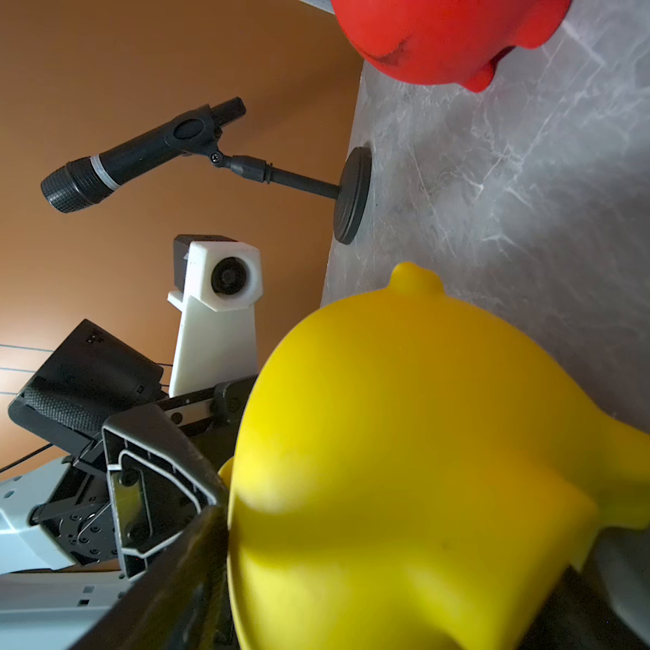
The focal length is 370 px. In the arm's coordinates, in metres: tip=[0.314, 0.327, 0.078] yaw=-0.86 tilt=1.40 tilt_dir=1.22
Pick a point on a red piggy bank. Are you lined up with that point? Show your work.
Red piggy bank: at (429, 41)
Going straight down, the gripper lands at: (570, 534)
Gap right in the image ≈ 0.043 m (measured parallel to the ground, though from here the point appears left of the landing spot)
Gap up in the image ≈ 0.168 m
Image right, in the arm's axes = (cos(yaw), sin(yaw)) = (cos(-0.86), sin(-0.86)) = (0.652, -0.758)
Image up, in the arm's axes = (-sin(yaw), cos(yaw)) = (0.758, 0.652)
Move = gap right · image right + gap up · image up = 0.043 · (0.652, -0.758) + 0.168 · (0.758, 0.652) = (0.155, 0.077) m
New position = tip + move = (0.314, 0.327) + (0.155, 0.077) = (0.469, 0.404) m
Distance to move = √(0.155² + 0.077²) = 0.173 m
Lined up (within 0.02 m)? 0.173 ≥ 0.02, so no
